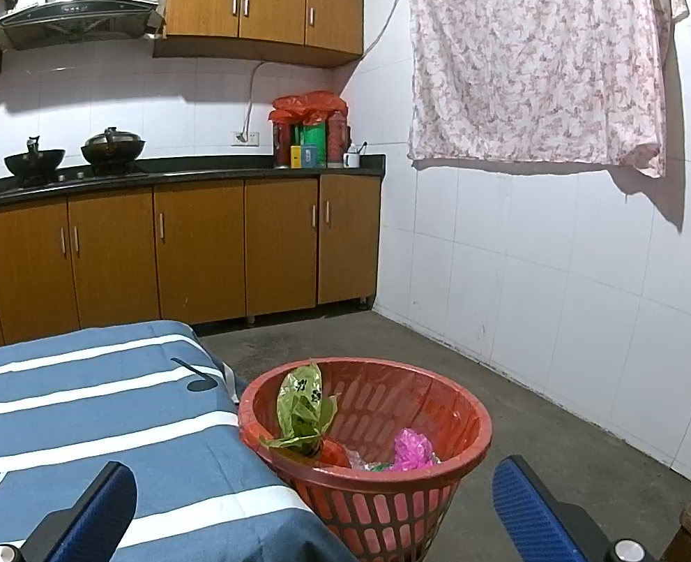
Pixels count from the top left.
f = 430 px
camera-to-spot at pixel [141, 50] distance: 6.3 ft.
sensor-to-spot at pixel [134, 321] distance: 5.7 ft.
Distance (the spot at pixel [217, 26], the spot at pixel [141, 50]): 1.6 ft.
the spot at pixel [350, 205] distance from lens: 7.1 ft.
